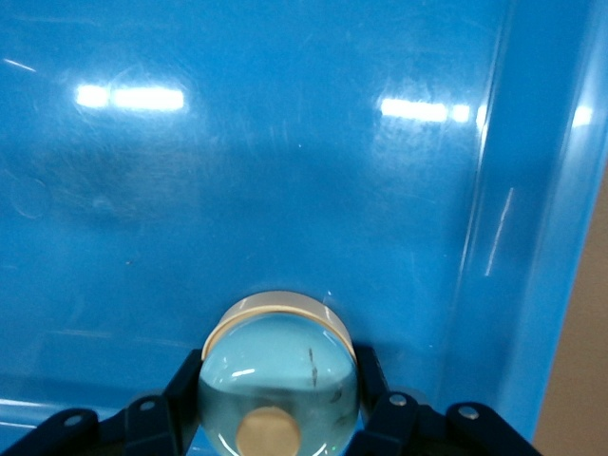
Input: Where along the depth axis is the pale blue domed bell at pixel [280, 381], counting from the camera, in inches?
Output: 4.6 inches
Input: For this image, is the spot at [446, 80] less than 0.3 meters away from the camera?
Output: Yep
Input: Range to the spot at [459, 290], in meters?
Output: 0.142 meters
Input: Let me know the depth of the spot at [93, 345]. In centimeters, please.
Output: 16.0 centimeters
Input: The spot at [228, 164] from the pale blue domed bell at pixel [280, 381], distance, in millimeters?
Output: 79 millimeters
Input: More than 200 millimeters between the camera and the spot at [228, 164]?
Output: Nope
